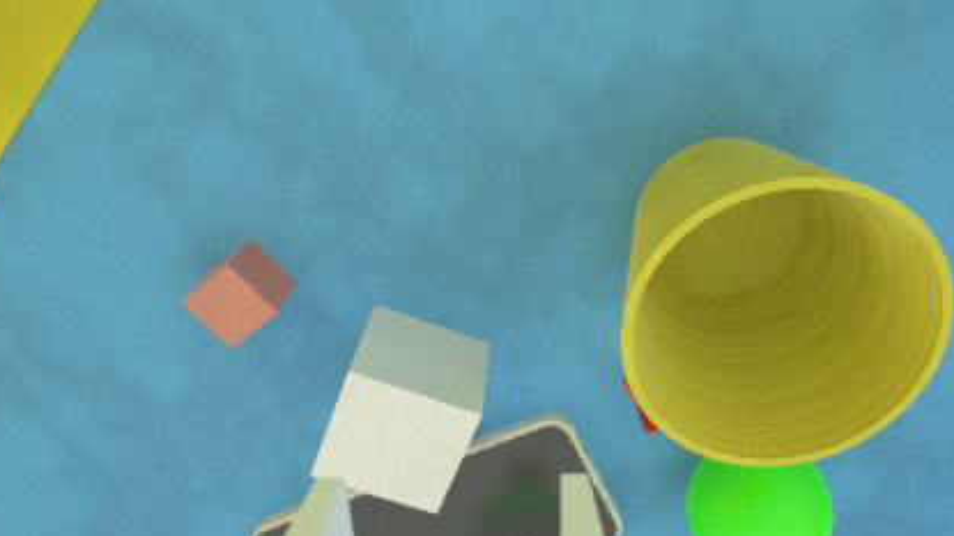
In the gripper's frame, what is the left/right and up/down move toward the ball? right by 9.1 centimeters / down by 12.0 centimeters
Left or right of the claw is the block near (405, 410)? left
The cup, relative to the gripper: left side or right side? right
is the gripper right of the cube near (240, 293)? yes
